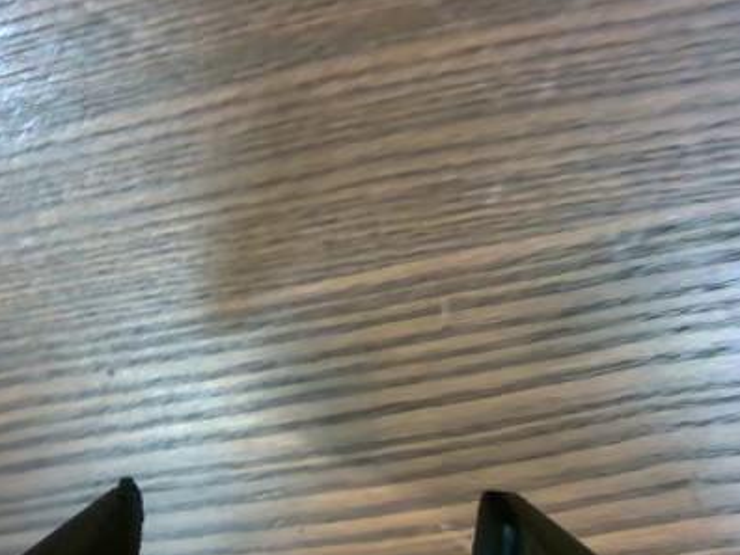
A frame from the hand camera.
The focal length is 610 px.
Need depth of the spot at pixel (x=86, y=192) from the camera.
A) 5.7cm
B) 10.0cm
B

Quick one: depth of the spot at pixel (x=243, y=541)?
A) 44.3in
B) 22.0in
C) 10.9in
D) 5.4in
D

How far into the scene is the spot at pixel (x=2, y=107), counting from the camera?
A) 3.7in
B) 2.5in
A

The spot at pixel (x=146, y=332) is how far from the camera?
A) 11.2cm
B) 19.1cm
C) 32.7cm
A

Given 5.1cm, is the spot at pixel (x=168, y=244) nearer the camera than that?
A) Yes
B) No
B

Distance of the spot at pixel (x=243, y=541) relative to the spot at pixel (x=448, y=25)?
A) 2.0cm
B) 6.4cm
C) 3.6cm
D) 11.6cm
D

